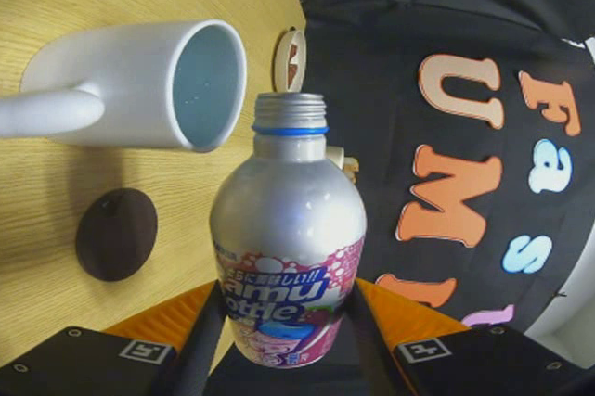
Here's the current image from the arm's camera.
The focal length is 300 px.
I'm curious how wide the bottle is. 6.0 centimeters
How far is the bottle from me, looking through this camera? 10.1 centimeters
